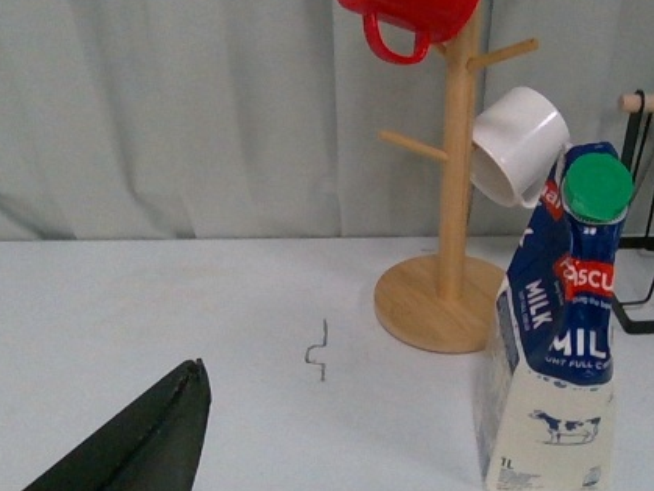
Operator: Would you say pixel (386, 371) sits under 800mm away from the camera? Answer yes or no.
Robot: Yes
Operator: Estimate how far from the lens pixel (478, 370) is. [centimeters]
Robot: About 45.4cm.
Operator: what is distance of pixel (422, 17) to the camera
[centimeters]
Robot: It's roughly 35.6cm from the lens.
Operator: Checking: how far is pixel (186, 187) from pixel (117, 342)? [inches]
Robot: Close to 5.9in.
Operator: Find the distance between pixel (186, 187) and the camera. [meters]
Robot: The camera is 0.578m from pixel (186, 187).
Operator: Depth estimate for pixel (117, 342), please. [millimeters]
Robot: The depth is 509mm.
